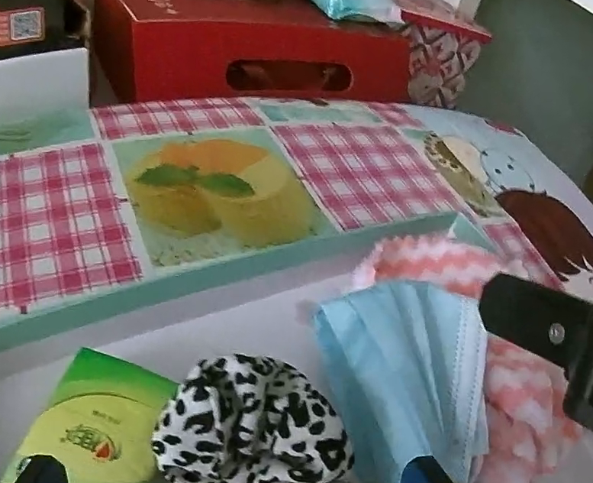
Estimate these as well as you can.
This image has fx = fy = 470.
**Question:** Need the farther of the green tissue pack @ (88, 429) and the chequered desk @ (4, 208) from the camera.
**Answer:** I think the chequered desk.

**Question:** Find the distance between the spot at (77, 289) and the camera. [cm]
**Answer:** Around 21.1 cm.

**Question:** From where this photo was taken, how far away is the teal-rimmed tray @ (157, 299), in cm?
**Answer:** Maybe 19.4 cm.

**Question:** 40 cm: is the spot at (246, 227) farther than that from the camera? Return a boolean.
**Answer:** False

